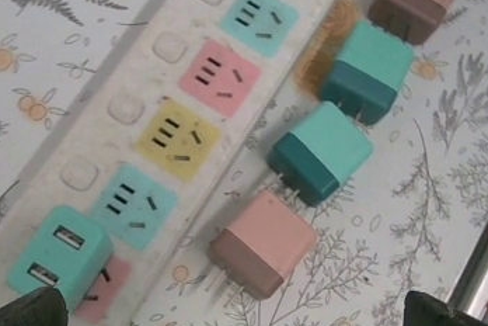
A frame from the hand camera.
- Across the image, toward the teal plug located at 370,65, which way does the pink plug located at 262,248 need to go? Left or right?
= right
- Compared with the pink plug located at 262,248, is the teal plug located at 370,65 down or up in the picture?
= up
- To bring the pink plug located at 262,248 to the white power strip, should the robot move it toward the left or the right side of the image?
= left
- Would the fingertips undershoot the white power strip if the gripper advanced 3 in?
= Yes
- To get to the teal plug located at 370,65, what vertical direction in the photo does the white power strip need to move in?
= up
